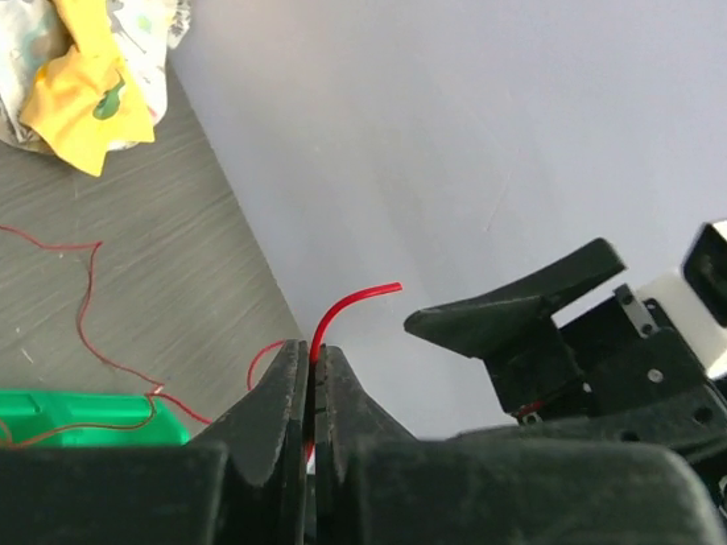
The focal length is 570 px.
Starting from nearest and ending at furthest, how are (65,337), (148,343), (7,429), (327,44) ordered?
(7,429), (65,337), (148,343), (327,44)

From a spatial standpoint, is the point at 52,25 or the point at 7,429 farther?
the point at 52,25

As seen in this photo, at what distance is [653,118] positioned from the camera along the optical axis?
2.053 ft

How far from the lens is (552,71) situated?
638 mm

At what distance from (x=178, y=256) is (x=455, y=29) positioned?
1.365 feet

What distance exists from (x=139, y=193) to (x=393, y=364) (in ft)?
1.492

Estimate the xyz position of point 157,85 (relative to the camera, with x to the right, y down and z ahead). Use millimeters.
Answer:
(-256, -233, 688)

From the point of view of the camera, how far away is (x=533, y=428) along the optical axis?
0.290 meters

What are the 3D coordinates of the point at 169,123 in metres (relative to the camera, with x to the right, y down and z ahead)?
(-0.250, -0.192, 0.717)

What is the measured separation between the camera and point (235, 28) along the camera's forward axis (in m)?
0.731

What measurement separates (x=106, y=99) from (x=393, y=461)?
2.095 feet

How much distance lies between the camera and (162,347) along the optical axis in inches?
24.77

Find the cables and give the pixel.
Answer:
(352, 297)

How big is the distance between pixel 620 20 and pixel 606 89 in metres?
0.067

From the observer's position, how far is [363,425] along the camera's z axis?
84 mm

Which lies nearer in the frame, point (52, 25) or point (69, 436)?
point (69, 436)

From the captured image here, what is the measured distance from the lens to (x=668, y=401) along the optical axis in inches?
10.54

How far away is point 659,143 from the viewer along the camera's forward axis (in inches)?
24.97
